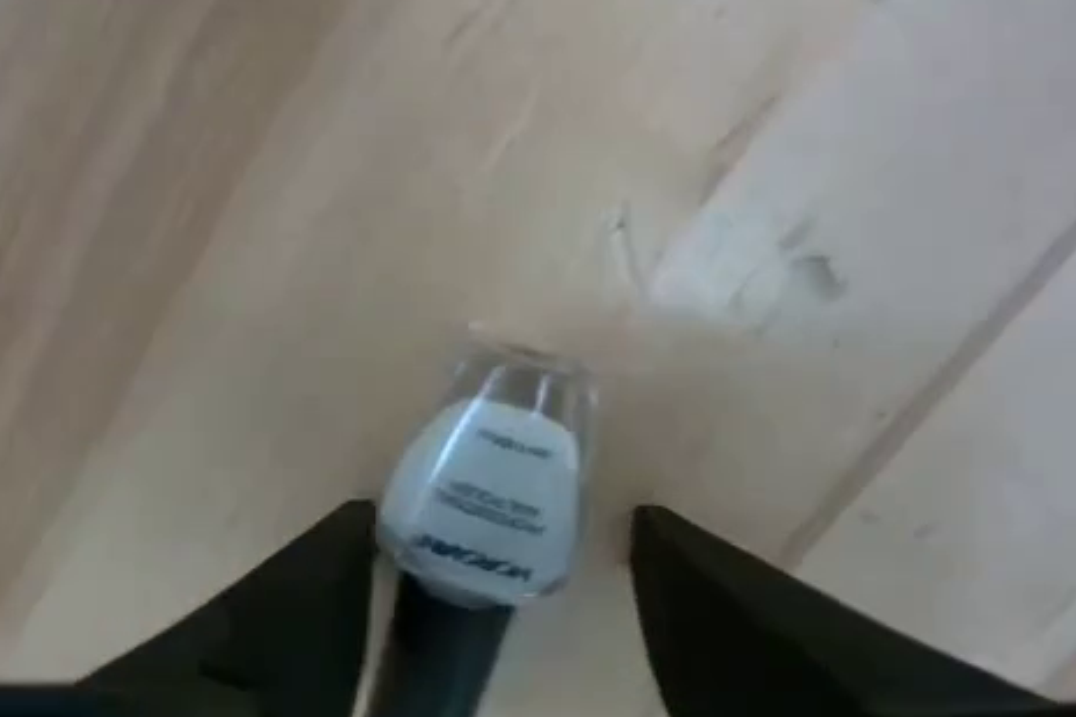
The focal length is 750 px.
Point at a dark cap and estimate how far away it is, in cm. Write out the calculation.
Position in the image: (444, 639)
Opposite edges: (379, 677), (477, 708)
Span in pixels = √((477 - 379)² + (708 - 677)²) = 103 px
True span ≈ 1.4 cm
Depth = focal length · true span / span in pixels = 750 · 1.4 / 103 = 10.2 cm
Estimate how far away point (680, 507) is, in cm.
10.7
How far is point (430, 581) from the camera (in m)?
0.096
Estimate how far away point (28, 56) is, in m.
0.094
